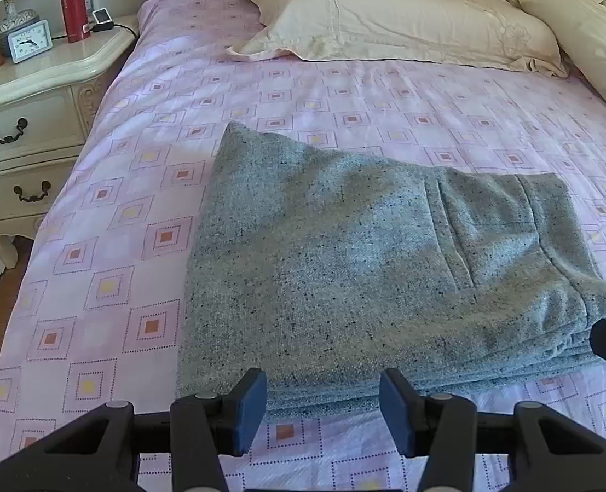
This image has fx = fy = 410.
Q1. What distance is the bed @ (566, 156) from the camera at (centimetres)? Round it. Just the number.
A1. 43

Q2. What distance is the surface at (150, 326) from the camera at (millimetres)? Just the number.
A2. 259

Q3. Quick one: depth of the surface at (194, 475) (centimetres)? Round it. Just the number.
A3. 6

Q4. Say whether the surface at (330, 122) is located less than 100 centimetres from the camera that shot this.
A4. yes

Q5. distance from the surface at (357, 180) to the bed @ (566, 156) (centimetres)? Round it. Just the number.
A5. 33

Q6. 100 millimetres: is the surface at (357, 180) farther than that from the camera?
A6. yes

